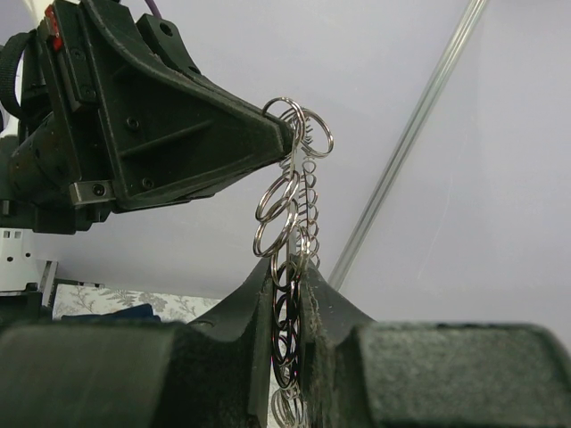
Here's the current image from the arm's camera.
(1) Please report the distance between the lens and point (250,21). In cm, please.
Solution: 68.6
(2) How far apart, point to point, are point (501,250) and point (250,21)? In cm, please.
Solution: 68.2
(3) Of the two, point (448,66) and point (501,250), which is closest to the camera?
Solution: point (501,250)
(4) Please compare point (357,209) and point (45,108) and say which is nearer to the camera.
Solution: point (45,108)
